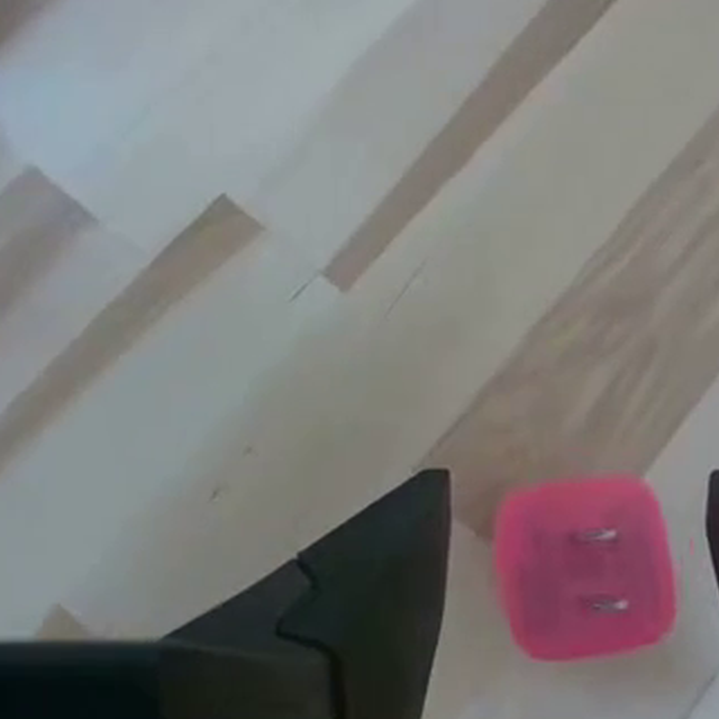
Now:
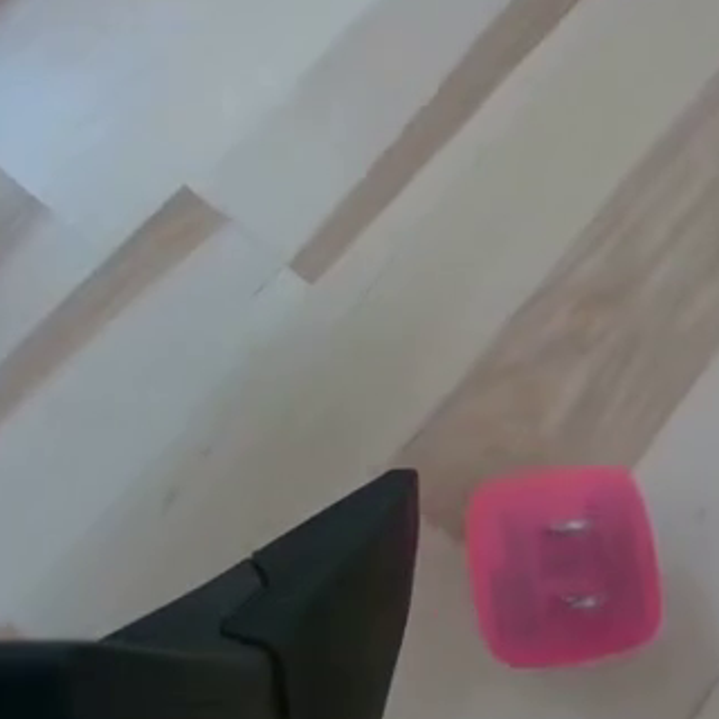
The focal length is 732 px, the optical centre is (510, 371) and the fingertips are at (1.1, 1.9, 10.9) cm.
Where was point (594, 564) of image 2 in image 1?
[612, 565]
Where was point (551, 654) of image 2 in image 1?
[571, 649]
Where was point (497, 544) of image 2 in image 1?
[522, 546]
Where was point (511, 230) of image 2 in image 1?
[535, 240]
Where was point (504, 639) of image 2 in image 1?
[529, 634]
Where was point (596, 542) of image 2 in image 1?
[613, 544]
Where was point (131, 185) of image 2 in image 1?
[171, 193]
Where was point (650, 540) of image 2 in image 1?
[665, 543]
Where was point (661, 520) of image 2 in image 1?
[673, 523]
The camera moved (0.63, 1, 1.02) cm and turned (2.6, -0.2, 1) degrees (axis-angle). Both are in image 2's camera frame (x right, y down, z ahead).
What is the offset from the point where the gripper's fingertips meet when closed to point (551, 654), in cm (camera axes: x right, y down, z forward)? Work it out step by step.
In image 1: (571, 649)
Lens distortion: small
With the camera's turn undone = (571, 649) rotated by (-2.6, 0.2, -1) degrees = (580, 687)
Shift in y = 687 - 654 = 33 px
Pixels from centre = 687 - 371 = 316 px
Depth = (focal length · move down - pixels from centre · move ahead) / shift = (732 · 1 - 316 · 1.02) / 33 = (732 - 322.32) / 33 = 409.68 / 33 = 12.4 cm
Right of the camera = (x - centre x) · depth / focal length = (551 - 510) · 12.4 / 732 = 0.7 cm
Down from the camera = (y - centre y) · depth / focal length = (654 - 371) · 12.4 / 732 = 4.8 cm
From the fingertips = (right, down, depth) - fingertips = (0.7, 4.8, 12.4) - (1.1, 1.9, 10.9) = (-0.4, 2.9, 1.5) cm
Between the fingers? no
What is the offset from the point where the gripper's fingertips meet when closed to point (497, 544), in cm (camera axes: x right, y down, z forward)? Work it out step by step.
In image 1: (522, 546)
Lens distortion: small
With the camera's turn undone = (522, 546) rotated by (-2.6, 0.2, -1) degrees = (528, 581)
Shift in y = 581 - 544 = 37 px
Pixels from centre = 581 - 371 = 210 px
Depth = (focal length · move down - pixels from centre · move ahead) / shift = (732 · 1 - 210 · 1.02) / 37 = (732 - 214.2) / 37 = 517.8 / 37 = 14.0 cm
Right of the camera = (x - centre x) · depth / focal length = (497 - 510) · 14.0 / 732 = -0.2 cm
Down from the camera = (y - centre y) · depth / focal length = (544 - 371) · 14.0 / 732 = 3.3 cm
From the fingertips = (right, down, depth) - fingertips = (-0.2, 3.3, 14.0) - (1.1, 1.9, 10.9) = (-1.3, 1.4, 3.1) cm
Between the fingers? no
